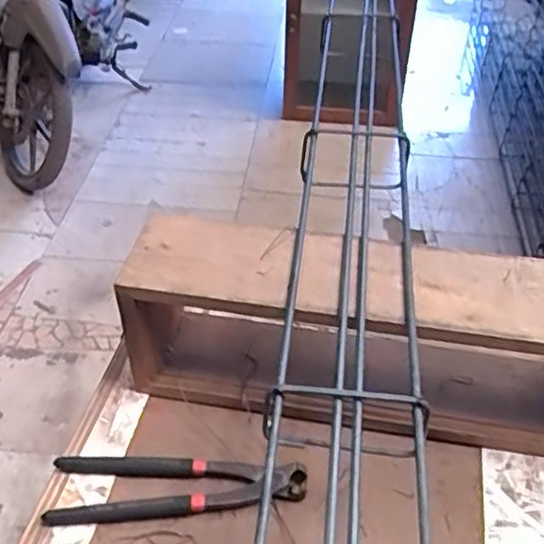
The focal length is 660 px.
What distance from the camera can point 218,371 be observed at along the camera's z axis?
2.153 feet

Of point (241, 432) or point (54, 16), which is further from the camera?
point (54, 16)

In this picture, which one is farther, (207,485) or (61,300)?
(61,300)

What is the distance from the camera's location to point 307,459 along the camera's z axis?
1.919 feet

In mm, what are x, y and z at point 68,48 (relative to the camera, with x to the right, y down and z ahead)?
(-701, -770, 2254)

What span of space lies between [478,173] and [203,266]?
2297 mm

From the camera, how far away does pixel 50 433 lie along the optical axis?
1723 millimetres

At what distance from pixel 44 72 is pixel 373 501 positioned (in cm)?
226.0

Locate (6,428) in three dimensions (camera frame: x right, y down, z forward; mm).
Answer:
(-688, 404, 1730)

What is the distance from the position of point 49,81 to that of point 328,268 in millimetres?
2087

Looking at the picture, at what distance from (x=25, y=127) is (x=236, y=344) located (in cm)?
211.8

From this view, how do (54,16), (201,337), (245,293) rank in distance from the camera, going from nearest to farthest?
(245,293), (201,337), (54,16)

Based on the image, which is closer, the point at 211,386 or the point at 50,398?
the point at 211,386

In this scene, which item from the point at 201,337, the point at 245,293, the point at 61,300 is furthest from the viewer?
the point at 61,300

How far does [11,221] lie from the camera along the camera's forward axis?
97.90 inches

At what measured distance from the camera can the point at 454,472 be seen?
23.96 inches

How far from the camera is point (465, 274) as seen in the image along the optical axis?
0.572m

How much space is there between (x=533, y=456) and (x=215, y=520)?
0.300 meters

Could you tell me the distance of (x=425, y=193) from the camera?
256.5 centimetres

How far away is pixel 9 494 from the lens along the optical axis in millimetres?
1610

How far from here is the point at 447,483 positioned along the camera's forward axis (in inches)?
23.67

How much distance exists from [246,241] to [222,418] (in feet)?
0.579

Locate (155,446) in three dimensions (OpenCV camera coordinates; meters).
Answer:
(-0.111, 0.166, 0.636)
